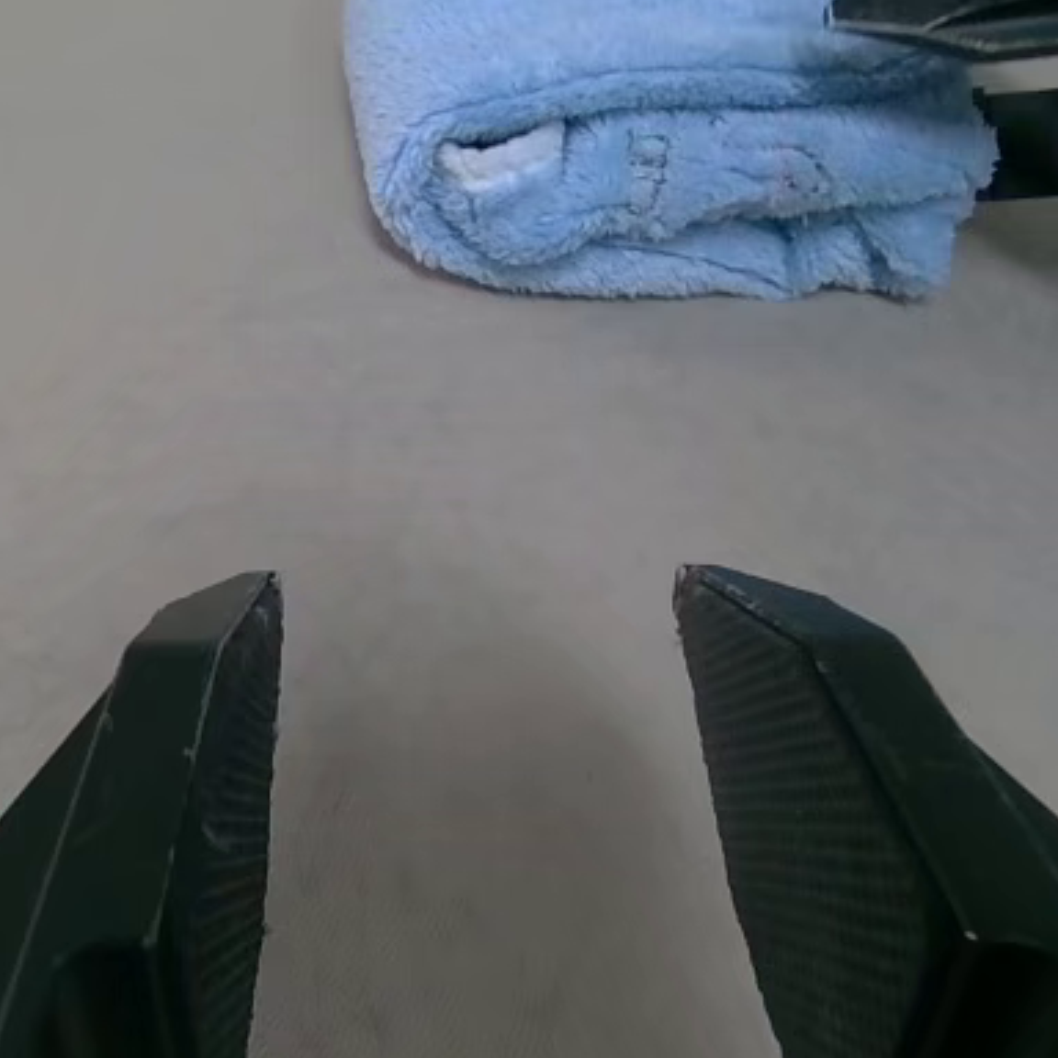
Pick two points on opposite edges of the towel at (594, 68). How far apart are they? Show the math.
Physical span ≈ 12.0 cm
Edge pixels: (348, 68), (962, 68)
Span in the image = 962 - 348 = 614 px
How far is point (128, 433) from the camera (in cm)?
18.5
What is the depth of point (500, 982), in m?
0.121
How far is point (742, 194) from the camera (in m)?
0.203
